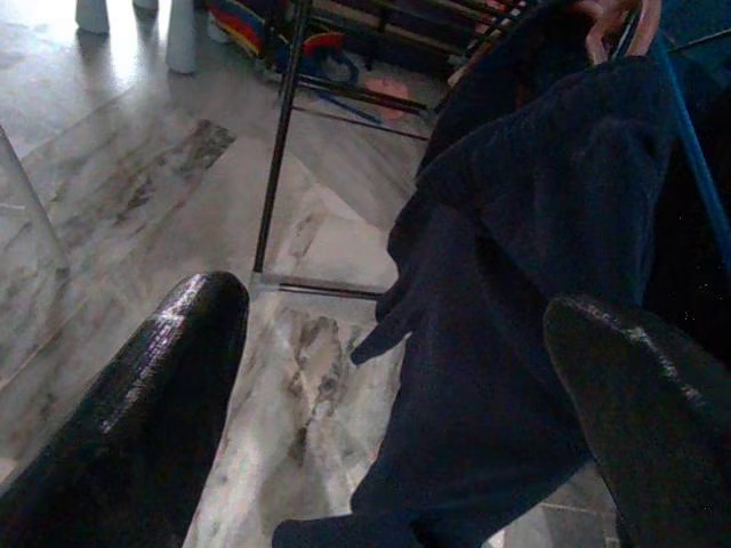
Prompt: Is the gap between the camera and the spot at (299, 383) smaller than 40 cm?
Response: No

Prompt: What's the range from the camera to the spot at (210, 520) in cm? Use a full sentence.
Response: The z-distance from the camera to the spot at (210, 520) is 66.0 cm.

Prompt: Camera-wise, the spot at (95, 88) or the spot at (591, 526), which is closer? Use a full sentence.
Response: In the comparison between the spot at (95, 88) and the spot at (591, 526), the closer to the camera is the spot at (591, 526).

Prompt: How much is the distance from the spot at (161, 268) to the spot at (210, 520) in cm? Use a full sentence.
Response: Between the spot at (161, 268) and the spot at (210, 520), the distance is 44.2 cm.

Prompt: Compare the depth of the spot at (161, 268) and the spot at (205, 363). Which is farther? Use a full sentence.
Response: Of the spot at (161, 268) and the spot at (205, 363), the more distant from the viewpoint is the spot at (161, 268).

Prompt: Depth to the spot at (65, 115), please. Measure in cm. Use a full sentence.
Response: The range from the camera to the spot at (65, 115) is 98.6 cm.

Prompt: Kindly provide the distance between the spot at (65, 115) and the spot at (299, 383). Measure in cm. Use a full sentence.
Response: As the crow flies, the spot at (65, 115) to the spot at (299, 383) is 76.3 cm.

